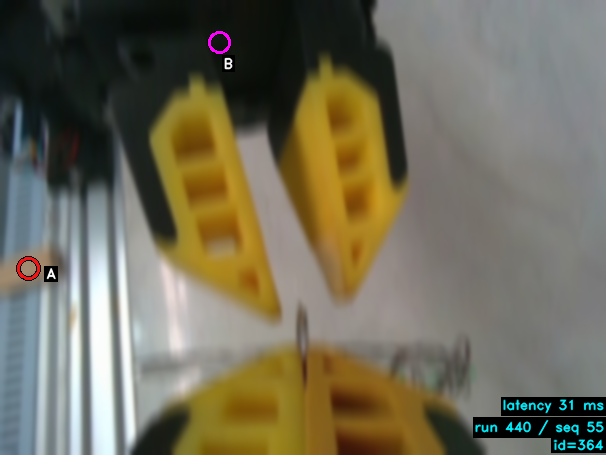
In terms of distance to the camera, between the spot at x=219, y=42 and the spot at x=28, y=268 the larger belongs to the spot at x=28, y=268.
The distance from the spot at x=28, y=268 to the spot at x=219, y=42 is 36.1 cm.
